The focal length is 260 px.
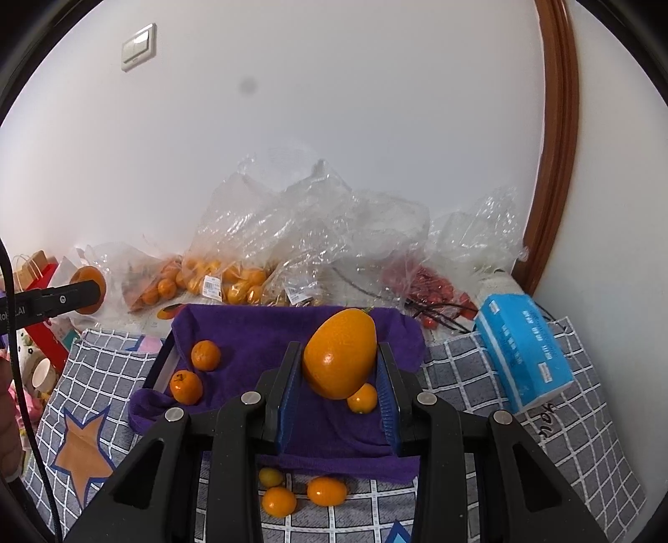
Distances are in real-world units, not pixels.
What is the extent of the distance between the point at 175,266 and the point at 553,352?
0.643 meters

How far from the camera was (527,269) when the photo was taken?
18.45 inches

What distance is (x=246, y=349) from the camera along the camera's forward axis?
1.087ft

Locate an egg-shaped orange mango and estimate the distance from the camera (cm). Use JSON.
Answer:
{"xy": [339, 353], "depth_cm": 10.0}

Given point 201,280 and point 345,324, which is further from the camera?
point 201,280

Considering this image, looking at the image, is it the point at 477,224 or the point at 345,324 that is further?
the point at 477,224

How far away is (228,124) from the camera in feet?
1.109

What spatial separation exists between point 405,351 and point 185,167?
18.43 inches

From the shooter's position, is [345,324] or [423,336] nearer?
[345,324]

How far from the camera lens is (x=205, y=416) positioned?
68 mm

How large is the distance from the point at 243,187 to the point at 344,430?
1.089ft

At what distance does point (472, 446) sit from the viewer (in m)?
0.061

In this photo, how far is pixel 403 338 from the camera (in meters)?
0.304

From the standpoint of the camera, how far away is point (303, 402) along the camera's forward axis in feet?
0.884

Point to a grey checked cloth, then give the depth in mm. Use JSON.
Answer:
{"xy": [486, 390], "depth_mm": 252}

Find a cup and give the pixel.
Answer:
(42, 374)

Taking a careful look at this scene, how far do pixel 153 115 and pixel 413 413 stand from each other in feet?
1.817

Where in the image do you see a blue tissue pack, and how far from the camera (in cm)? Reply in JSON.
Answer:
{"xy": [522, 355], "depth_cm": 22.9}

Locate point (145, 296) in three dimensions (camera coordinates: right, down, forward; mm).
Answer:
(-370, 24, 394)

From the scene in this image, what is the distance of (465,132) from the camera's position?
346mm

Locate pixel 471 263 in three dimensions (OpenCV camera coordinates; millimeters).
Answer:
(224, -34, 393)
